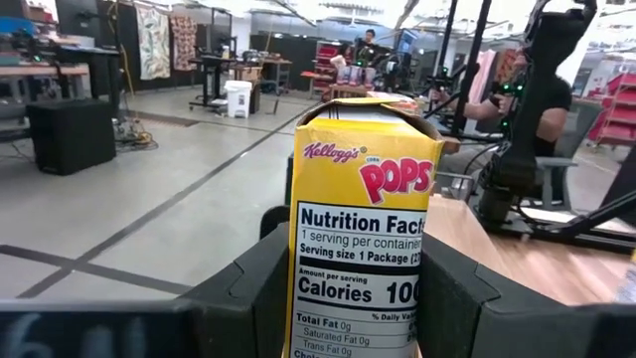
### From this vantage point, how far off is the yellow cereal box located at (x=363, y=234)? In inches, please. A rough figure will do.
3 inches.

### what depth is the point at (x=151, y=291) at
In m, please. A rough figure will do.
1.56 metres.

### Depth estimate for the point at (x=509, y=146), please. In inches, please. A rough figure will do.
24 inches.

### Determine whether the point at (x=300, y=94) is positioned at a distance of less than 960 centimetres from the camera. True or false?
True.

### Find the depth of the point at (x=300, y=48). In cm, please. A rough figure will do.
568 centimetres.

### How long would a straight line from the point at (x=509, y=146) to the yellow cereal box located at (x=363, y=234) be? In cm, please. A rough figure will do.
65 centimetres.

